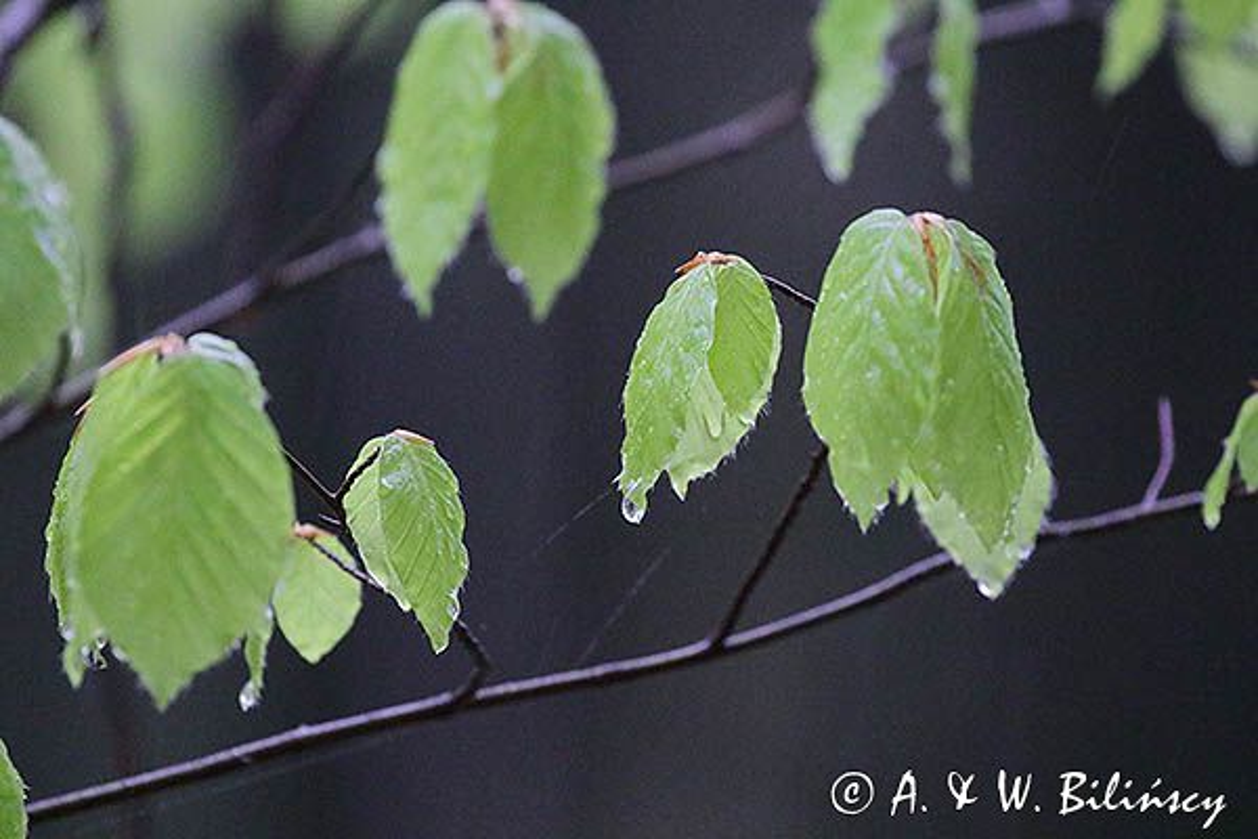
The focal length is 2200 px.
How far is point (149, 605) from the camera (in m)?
0.26
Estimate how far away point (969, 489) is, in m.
0.29
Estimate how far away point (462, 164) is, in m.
0.36
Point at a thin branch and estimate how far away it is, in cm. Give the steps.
Position in the image: (565, 676)
Edges: (28, 810), (1194, 508)
Size in pixels = √((1194 - 28)² + (810 - 508)²) = 1204 px
True size ≈ 19.5 cm
Depth = focal length · true size / size in pixels = 2200 · 19.5 / 1204 = 35.6 cm
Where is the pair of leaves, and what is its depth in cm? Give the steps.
Position in the image: (925, 386)
Edges: (871, 214), (992, 592)
Size in pixels = √((992 - 871)² + (592 - 214)²) = 397 px
True size ≈ 5.2 cm
Depth = focal length · true size / size in pixels = 2200 · 5.2 / 397 = 28.8 cm
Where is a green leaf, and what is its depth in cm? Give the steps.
Position in the image: (172, 512)
Edges: (156, 701), (193, 336)
Size in pixels = √((193 - 156)² + (701 - 336)²) = 367 px
True size ≈ 4.4 cm
Depth = focal length · true size / size in pixels = 2200 · 4.4 / 367 = 26.4 cm
